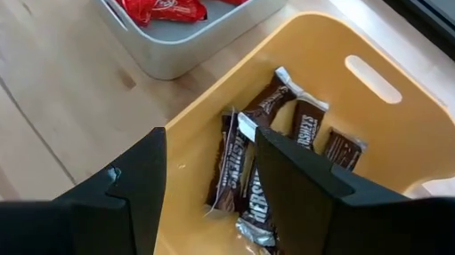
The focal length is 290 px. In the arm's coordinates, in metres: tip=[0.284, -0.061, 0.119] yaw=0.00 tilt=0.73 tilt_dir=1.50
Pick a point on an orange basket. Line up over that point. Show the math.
Orange basket: at (370, 113)
Where the gripper would land: (194, 174)
Gap right in the picture ≈ 0.137 m
Gap up in the picture ≈ 0.045 m
Picture right, in the arm's axes = (cos(yaw), sin(yaw)) = (cos(0.00), sin(0.00)) = (1.000, 0.000)
Picture up, in the arm's axes = (-sin(yaw), cos(yaw)) = (0.000, 1.000)
Move = gap right × picture right + gap up × picture up = 0.137 × (1.000, 0.000) + 0.045 × (0.000, 1.000) = (0.137, 0.045) m
Goal = tip + move = (0.284, -0.061) + (0.137, 0.045) = (0.421, -0.016) m
Distance to move = √(0.137² + 0.045²) = 0.144 m
Lined up before moving (within 0.02 m)? 0.144 ≥ 0.02, so no
